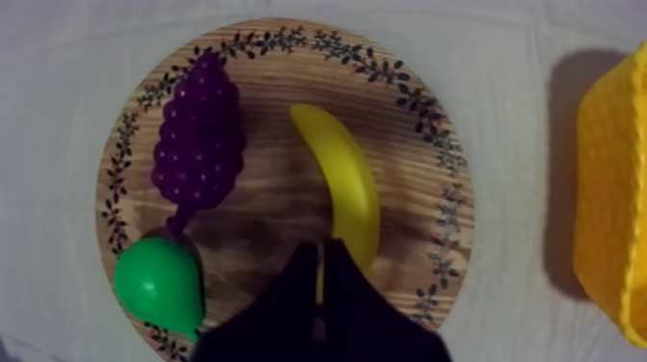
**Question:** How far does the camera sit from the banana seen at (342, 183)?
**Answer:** About 23.5 centimetres.

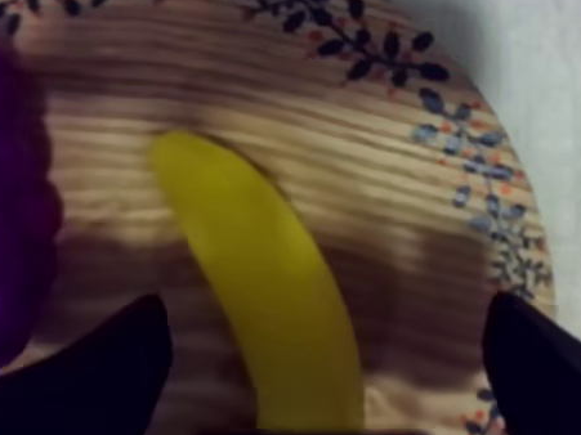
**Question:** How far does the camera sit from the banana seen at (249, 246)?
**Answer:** About 13.0 centimetres.

